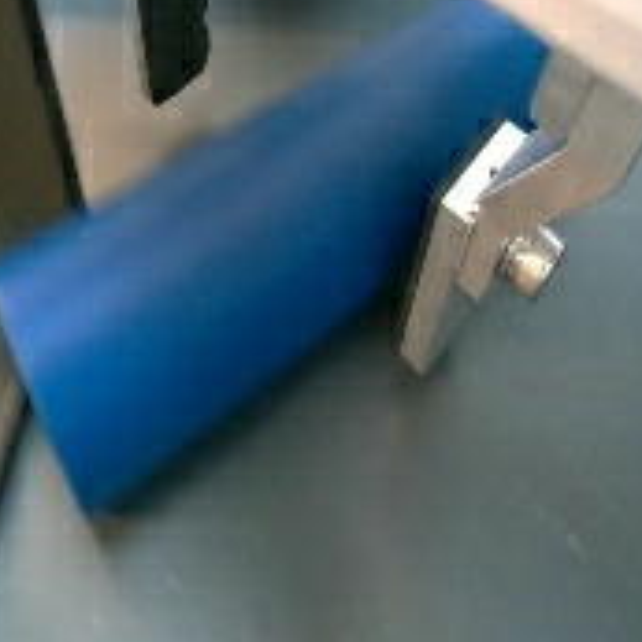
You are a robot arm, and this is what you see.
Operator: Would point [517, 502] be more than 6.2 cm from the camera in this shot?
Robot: Yes
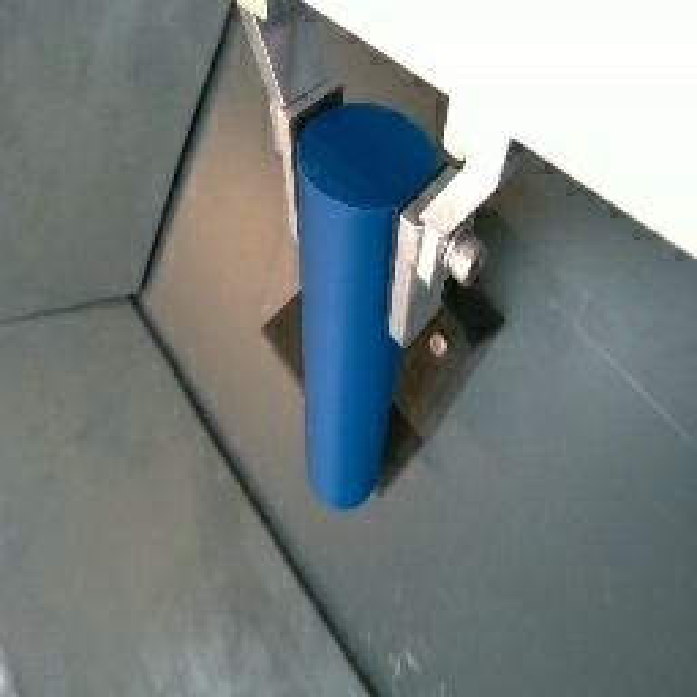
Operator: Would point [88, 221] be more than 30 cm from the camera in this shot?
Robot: Yes
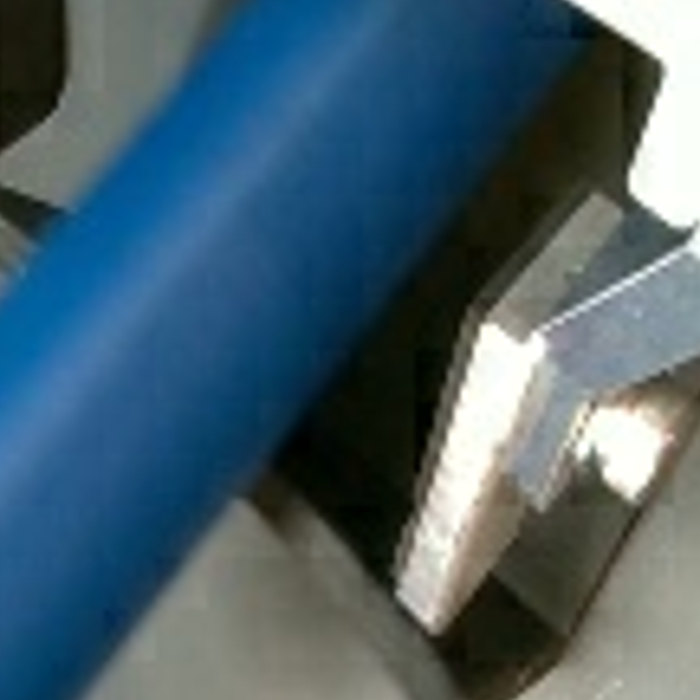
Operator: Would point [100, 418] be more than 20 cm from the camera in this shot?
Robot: No
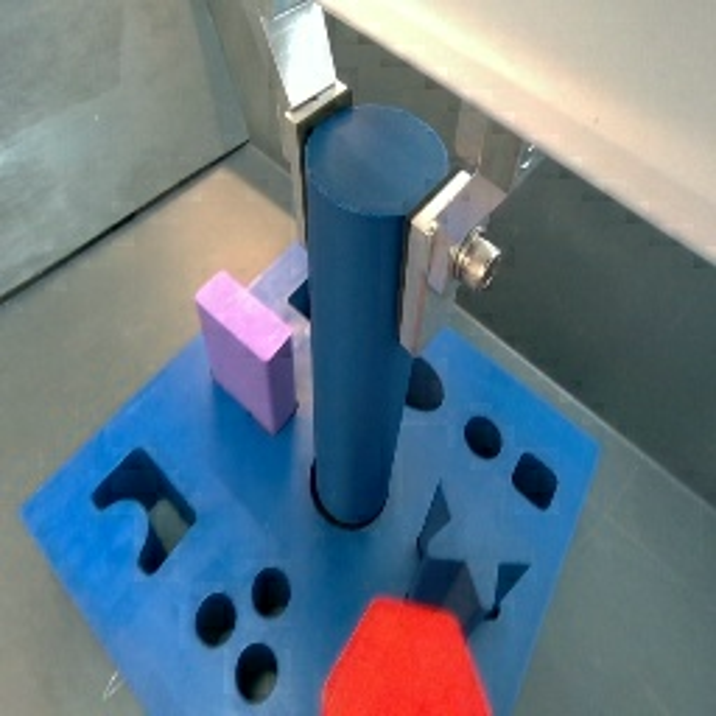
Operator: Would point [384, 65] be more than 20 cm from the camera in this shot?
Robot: Yes
